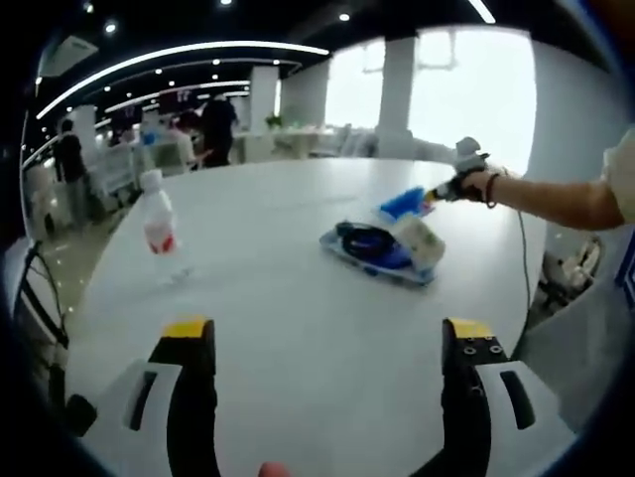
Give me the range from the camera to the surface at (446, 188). 389 millimetres
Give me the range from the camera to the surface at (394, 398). 158 millimetres
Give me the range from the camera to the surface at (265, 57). 3582 millimetres
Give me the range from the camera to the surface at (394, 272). 326 millimetres
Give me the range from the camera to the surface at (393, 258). 355 millimetres
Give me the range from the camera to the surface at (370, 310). 269 millimetres
